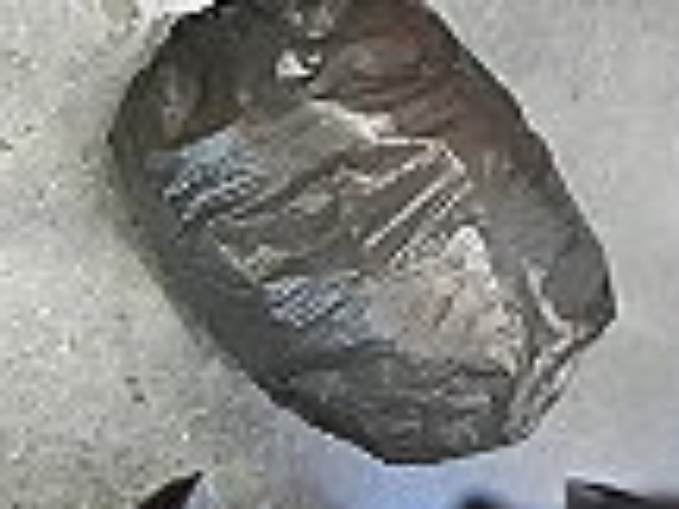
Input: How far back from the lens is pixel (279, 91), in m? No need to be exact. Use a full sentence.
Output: The distance between the lens and pixel (279, 91) is 0.32 meters.
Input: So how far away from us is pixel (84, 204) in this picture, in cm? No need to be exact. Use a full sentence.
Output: The z-distance from the camera to pixel (84, 204) is 43 centimeters.
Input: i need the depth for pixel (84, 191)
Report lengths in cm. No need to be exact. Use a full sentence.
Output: The estimated depth of pixel (84, 191) from the camera is 43 centimeters.
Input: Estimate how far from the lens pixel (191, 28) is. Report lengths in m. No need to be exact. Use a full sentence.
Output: The range from the camera to pixel (191, 28) is 0.34 meters.
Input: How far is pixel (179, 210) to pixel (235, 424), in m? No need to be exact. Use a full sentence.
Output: Pixel (179, 210) and pixel (235, 424) are 0.26 meters apart.
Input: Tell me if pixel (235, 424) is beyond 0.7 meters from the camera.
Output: No
